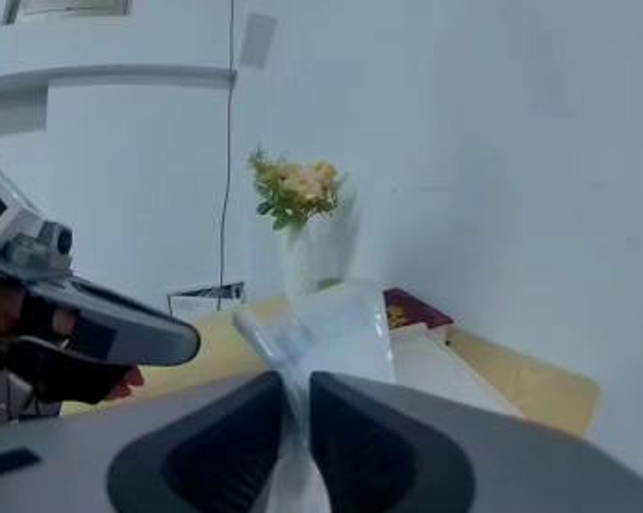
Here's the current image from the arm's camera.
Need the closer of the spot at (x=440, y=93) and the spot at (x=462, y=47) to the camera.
That's the spot at (x=462, y=47).
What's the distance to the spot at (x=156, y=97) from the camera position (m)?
Depth: 0.766 meters.
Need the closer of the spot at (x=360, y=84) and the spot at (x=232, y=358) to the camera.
The spot at (x=232, y=358), it seems.
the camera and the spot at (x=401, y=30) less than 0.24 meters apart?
no
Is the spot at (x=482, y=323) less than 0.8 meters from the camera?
yes
